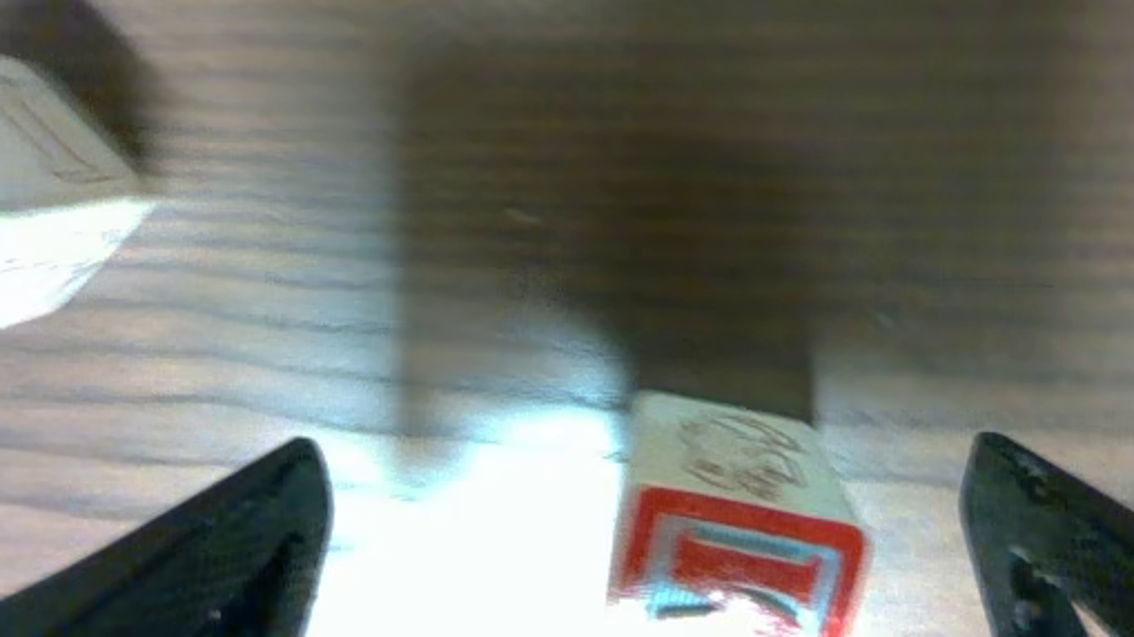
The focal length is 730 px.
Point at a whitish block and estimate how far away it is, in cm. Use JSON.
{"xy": [38, 203], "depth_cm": 9.5}
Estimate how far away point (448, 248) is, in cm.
11.5
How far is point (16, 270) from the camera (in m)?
0.100
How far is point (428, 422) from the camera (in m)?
0.119
